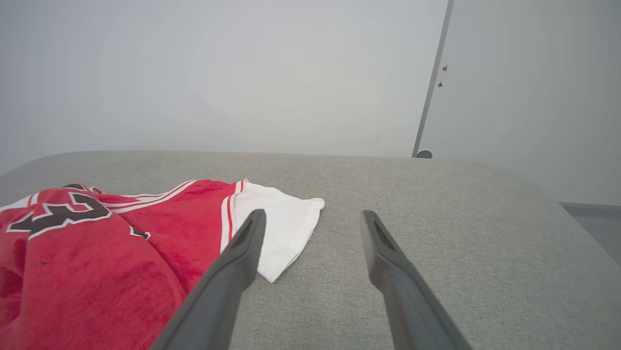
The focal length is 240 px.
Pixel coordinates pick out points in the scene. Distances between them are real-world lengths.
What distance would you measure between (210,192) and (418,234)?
0.903ft

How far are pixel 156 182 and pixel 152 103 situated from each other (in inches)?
14.04

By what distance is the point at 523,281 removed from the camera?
0.232 meters

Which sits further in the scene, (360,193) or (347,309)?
(360,193)

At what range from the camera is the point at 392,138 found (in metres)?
0.620

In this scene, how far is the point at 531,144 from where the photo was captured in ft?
2.100

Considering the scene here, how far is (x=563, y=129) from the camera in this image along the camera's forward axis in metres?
0.607

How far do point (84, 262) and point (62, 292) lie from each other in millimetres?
25

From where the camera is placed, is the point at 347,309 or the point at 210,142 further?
the point at 210,142

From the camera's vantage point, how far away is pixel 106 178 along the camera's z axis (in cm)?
41.4

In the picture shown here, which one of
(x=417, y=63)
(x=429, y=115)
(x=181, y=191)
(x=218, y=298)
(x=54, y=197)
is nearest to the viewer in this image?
(x=218, y=298)

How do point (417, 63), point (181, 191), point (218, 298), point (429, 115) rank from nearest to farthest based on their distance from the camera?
point (218, 298)
point (181, 191)
point (417, 63)
point (429, 115)

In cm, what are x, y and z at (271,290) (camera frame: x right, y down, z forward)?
(-3.7, 11.2, 23.0)

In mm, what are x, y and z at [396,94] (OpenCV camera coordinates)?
(200, -186, 557)

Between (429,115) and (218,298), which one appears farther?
(429,115)

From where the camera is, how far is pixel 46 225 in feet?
0.629

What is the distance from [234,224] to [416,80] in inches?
19.45

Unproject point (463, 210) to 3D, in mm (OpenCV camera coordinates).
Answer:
(205, 48, 319)

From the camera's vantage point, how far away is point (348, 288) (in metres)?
0.231

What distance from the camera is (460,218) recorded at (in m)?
0.307

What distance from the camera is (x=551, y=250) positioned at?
265 mm

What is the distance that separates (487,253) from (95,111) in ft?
3.073

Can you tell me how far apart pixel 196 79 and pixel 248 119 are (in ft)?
0.502
